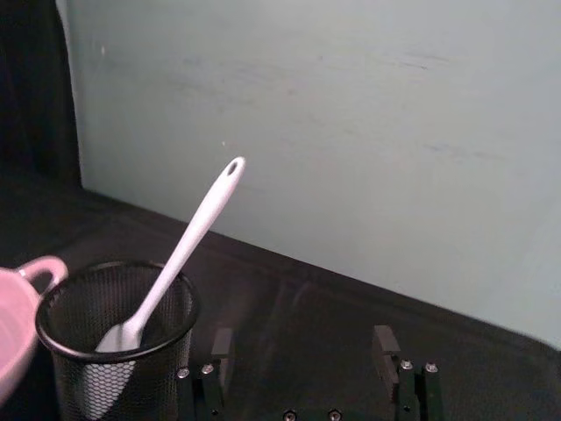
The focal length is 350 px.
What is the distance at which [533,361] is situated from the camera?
375 mm

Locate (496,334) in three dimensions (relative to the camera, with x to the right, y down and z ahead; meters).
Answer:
(0.254, 0.144, 0.400)

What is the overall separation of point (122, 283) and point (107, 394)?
7.4 cm

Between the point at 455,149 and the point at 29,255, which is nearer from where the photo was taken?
the point at 29,255

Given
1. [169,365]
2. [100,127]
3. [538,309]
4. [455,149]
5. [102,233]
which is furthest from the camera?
[100,127]

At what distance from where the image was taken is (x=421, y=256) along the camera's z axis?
0.73m

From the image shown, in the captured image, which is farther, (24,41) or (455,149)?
(24,41)

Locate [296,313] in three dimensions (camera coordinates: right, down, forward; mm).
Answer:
(19, 112, 379)

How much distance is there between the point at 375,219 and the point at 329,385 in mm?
470

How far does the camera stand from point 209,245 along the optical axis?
45.3 centimetres

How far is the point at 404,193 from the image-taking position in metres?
0.69

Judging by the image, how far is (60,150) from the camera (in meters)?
0.85

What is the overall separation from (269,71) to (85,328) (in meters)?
0.59

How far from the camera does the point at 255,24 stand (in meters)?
0.66

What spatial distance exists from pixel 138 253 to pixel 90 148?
61.6cm

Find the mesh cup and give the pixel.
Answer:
[158, 386]

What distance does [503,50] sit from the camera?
0.56 meters

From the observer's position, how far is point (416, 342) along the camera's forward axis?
373mm
